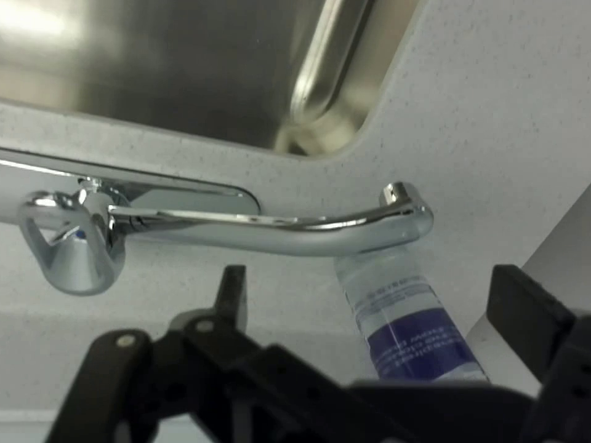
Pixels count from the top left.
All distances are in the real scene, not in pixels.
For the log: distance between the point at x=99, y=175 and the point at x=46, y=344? approx. 170 millimetres
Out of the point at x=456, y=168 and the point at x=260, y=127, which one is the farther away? the point at x=260, y=127
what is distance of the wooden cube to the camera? I can't tell, because I don't see any wooden cube.
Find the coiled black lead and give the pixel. The camera can't see the coiled black lead from here.
